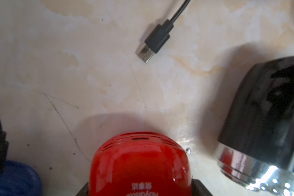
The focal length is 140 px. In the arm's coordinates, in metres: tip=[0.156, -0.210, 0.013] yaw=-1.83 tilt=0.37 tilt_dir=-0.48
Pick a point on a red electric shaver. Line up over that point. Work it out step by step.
Red electric shaver: at (141, 175)
Going straight down, the gripper lands at: (141, 191)
Offset right in the image ≈ -0.002 m
Offset up in the image ≈ 0.024 m
Image right, in the arm's axes = (cos(yaw), sin(yaw)) = (cos(-1.83), sin(-1.83)) = (-0.256, -0.967)
Image up, in the arm's axes = (-sin(yaw), cos(yaw)) = (0.967, -0.256)
Move = offset right · image right + offset up · image up = -0.002 · (-0.256, -0.967) + 0.024 · (0.967, -0.256) = (0.024, -0.004) m
New position = tip + move = (0.156, -0.210) + (0.024, -0.004) = (0.180, -0.214) m
Distance to move = √(0.024² + (-0.004)²) = 0.024 m
Lined up already (within 0.02 m)? 0.024 ≥ 0.02, so no
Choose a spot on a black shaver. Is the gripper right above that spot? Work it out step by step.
Black shaver: at (278, 128)
Going straight down, the gripper lands at: (141, 191)
Offset right in the image ≈ 0.064 m
Offset up in the image ≈ 0.044 m
Image right, in the arm's axes = (cos(yaw), sin(yaw)) = (cos(-1.83), sin(-1.83)) = (-0.256, -0.967)
Image up, in the arm's axes = (-sin(yaw), cos(yaw)) = (0.967, -0.256)
Move = offset right · image right + offset up · image up = 0.064 · (-0.256, -0.967) + 0.044 · (0.967, -0.256) = (0.026, -0.073) m
New position = tip + move = (0.156, -0.210) + (0.026, -0.073) = (0.182, -0.283) m
Distance to move = √(0.026² + (-0.073)²) = 0.077 m
Lined up (within 0.02 m)? 0.077 ≥ 0.02, so no
